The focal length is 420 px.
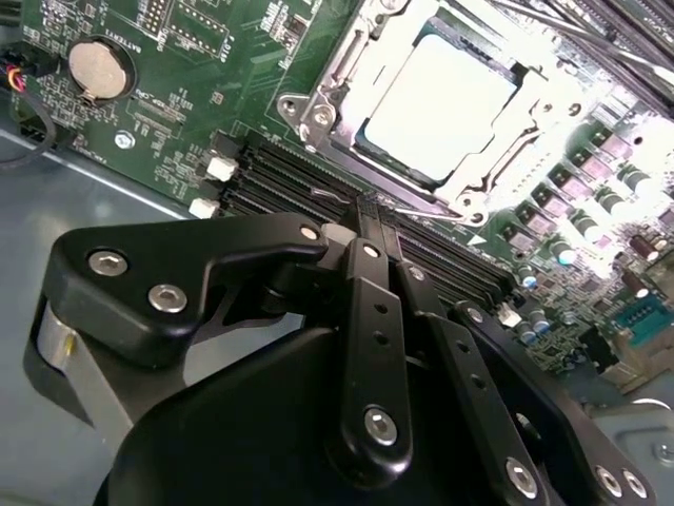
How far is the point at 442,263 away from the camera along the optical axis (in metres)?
0.198

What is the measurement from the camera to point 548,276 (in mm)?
202

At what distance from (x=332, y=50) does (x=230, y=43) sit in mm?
37

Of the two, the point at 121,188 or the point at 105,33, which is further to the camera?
the point at 121,188

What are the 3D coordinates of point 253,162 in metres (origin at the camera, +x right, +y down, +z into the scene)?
(-0.033, -0.035, 0.168)

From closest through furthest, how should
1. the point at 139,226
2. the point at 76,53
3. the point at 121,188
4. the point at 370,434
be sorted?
the point at 370,434
the point at 139,226
the point at 76,53
the point at 121,188

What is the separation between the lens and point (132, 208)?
0.172 m

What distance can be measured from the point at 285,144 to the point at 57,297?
115mm

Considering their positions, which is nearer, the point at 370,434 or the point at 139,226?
the point at 370,434

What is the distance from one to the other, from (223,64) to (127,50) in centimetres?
3.5

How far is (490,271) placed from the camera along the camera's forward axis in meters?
0.199

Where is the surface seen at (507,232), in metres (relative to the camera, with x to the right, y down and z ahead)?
(0.077, -0.008, 0.188)

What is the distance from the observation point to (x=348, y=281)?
100mm

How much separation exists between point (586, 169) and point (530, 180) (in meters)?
0.021

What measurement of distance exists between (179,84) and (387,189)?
0.091m

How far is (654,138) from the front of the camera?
0.164 m

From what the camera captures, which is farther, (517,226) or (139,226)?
(517,226)

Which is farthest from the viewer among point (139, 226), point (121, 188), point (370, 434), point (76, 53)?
point (121, 188)

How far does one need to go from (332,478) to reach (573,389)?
227 millimetres

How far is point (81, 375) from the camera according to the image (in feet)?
0.233

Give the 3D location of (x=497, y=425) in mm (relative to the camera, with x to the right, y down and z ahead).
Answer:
(29, 31, 73)

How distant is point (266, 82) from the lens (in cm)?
15.6

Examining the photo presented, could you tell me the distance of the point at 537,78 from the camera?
0.147 m
